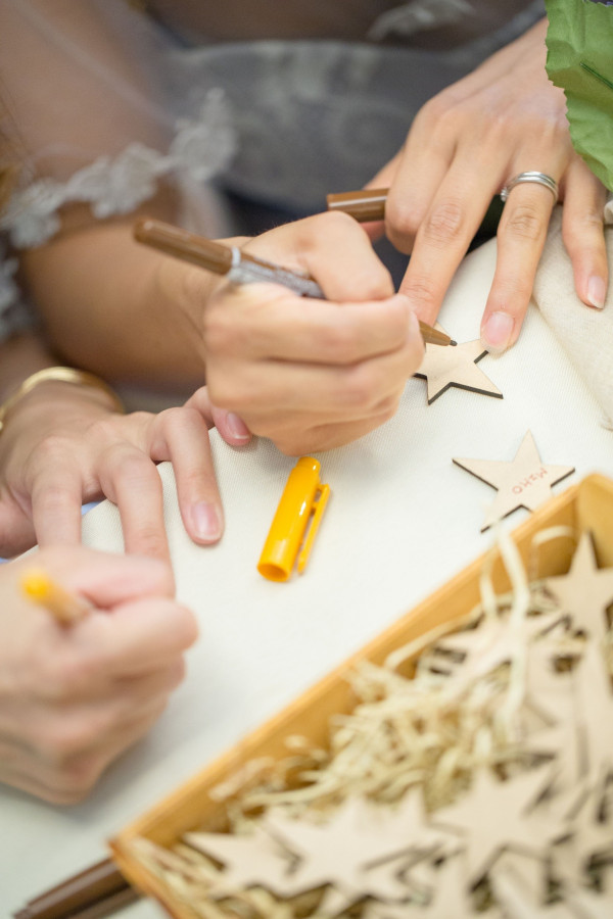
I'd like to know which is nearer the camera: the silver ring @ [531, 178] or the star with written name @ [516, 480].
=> the star with written name
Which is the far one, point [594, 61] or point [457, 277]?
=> point [457, 277]
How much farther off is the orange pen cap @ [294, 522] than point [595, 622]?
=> 6.8 cm
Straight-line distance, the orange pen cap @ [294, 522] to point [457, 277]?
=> 14.5 cm
